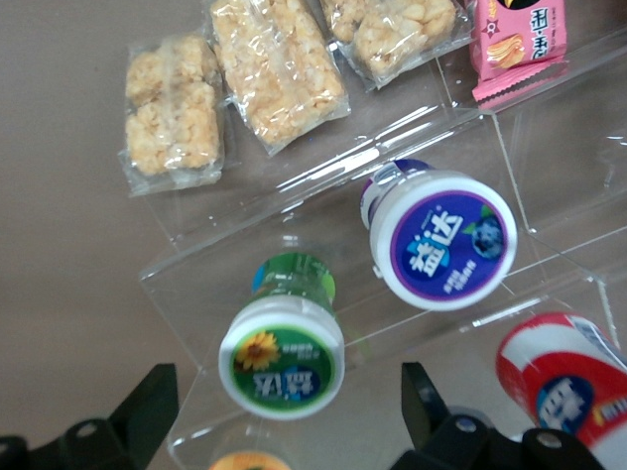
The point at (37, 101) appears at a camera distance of 30.1 centimeters.
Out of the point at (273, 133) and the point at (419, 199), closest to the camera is the point at (419, 199).
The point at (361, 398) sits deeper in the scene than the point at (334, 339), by 12.2 centimeters.
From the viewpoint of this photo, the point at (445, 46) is 23.3 centimeters away.
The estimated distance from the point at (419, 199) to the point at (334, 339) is 6.7 centimeters.
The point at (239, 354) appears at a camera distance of 16.0 centimeters.
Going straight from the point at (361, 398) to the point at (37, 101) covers 34.1 centimeters.
